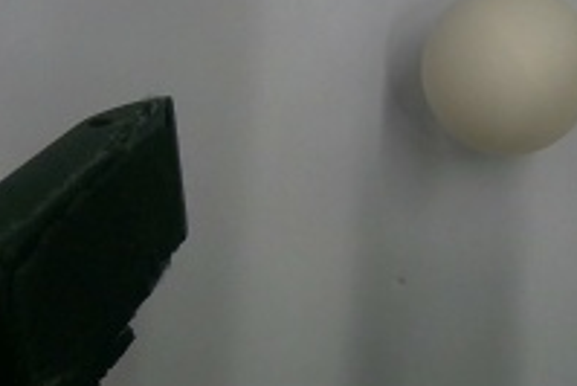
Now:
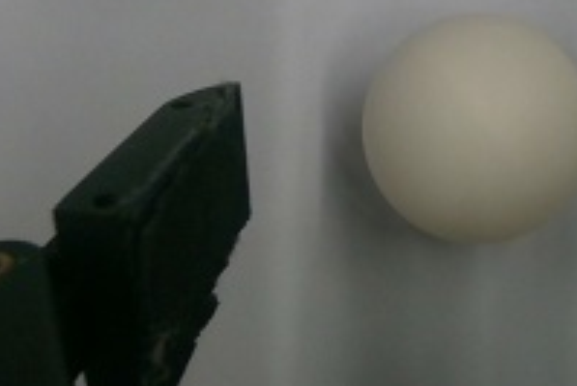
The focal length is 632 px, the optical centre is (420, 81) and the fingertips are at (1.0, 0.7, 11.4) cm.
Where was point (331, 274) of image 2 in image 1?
[387, 183]
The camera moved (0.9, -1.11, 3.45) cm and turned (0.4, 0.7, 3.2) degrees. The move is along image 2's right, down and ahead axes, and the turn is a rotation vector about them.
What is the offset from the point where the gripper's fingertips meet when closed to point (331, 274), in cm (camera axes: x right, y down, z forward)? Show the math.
Same point in image 1: (387, 183)
Lens distortion: small
Corrected for the turn = (387, 183) rotated by (-0.4, -0.7, -3.2) degrees = (385, 190)
Shift in y = 190 − 274 = -84 px
Pixels from centre = 190 − 81 = 109 px
Depth = (focal length × move down − pixels from centre × move ahead) / shift = (632 × (-1.11) − 109 × 3.45) / (-84) = (-701.52 − 376.05) / (-84) = -1077.57 / (-84) = 12.8 cm
Right of the camera = (x − centre x) × depth / focal length = (331 − 420) × 12.8 / 632 = -1.8 cm
Down from the camera = (y − centre y) × depth / focal length = (274 − 81) × 12.8 / 632 = 3.9 cm
From the fingertips = (right, down, depth) − fingertips = (-1.8, 3.9, 12.8) − (1.0, 0.7, 11.4) = (-2.8, 3.2, 1.4) cm
Between the fingers? no
